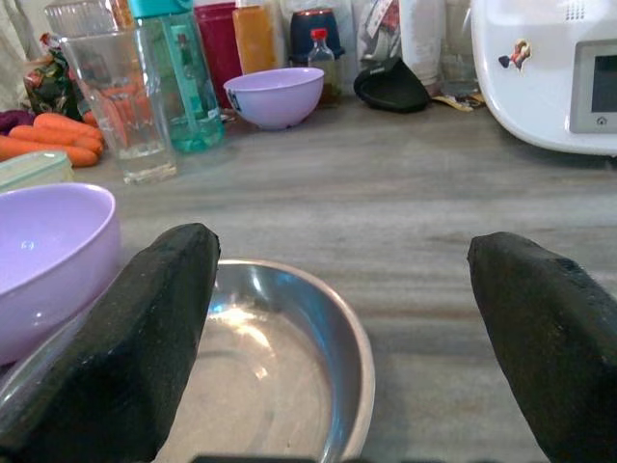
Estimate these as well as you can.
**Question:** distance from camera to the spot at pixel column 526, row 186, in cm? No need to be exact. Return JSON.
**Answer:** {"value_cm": 32}

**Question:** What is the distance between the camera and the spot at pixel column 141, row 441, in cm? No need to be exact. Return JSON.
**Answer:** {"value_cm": 6}

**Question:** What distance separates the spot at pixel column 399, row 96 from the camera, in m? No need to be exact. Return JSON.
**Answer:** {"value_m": 0.54}

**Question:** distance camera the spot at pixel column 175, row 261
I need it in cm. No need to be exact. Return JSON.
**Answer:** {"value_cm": 8}

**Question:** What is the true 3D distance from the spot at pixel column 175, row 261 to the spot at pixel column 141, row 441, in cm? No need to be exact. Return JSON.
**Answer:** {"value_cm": 3}

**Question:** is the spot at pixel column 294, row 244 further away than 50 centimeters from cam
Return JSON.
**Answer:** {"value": false}

